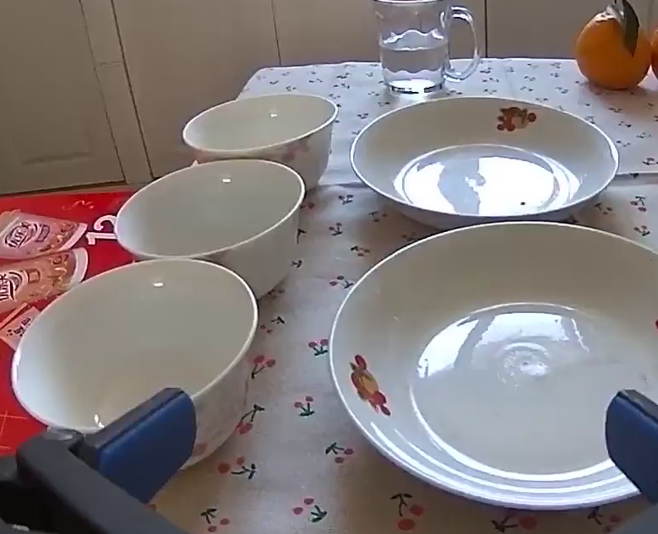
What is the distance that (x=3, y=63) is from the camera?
4.539 ft

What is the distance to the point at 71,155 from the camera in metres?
1.528

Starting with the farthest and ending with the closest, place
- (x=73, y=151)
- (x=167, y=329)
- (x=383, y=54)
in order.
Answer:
(x=73, y=151)
(x=383, y=54)
(x=167, y=329)

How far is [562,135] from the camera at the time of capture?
43.8 cm

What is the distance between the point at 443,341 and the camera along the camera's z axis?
0.297 metres

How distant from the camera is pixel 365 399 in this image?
0.823 feet

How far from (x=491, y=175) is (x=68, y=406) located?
314 mm

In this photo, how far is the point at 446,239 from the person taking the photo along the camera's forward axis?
0.326 metres

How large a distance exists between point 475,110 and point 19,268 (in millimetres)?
385

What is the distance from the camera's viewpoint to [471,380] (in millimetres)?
274

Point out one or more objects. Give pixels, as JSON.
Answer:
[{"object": "glass mug", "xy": [417, 39]}]

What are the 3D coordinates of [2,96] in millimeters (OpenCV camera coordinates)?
(-856, -427, 1436)

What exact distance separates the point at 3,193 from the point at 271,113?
4.751ft

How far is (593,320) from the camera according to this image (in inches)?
11.60

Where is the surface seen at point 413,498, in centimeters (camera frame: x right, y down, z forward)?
(3.1, 9.1, 23.4)

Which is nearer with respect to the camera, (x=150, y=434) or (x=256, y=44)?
(x=150, y=434)

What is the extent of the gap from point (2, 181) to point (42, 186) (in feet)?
0.443

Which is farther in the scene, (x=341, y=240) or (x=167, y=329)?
(x=341, y=240)
